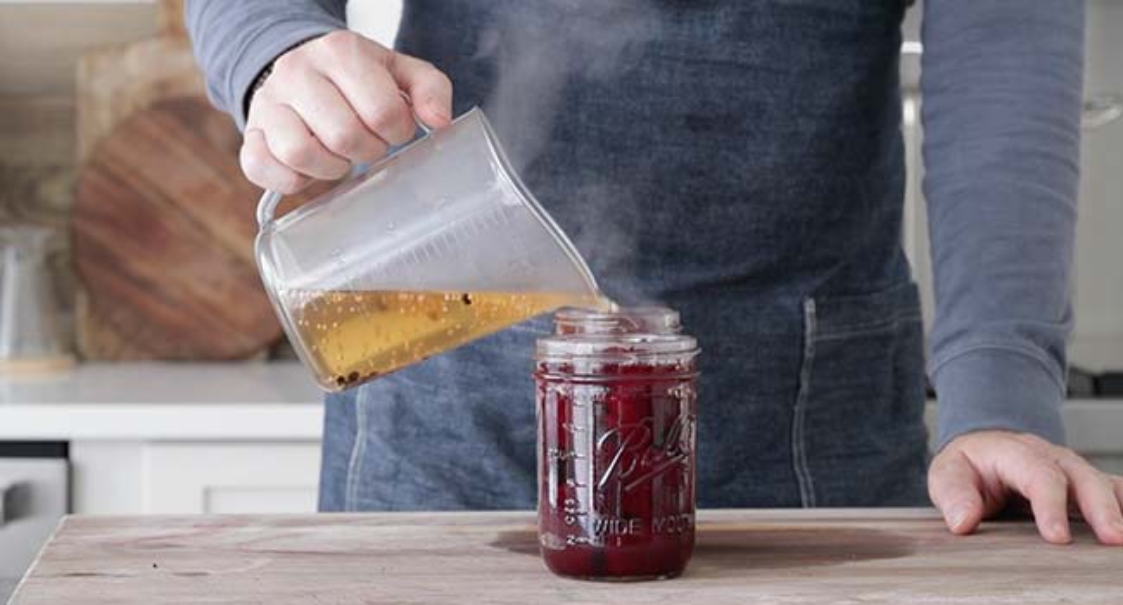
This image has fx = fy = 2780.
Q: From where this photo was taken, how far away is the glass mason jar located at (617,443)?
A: 148.8 cm
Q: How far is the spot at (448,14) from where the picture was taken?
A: 186.3 cm
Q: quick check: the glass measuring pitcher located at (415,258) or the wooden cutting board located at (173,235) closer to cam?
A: the glass measuring pitcher
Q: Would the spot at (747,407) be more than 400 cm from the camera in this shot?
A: no
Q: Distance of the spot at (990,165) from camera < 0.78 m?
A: no
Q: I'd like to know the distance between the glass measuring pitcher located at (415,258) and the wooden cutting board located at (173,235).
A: 137.7 cm
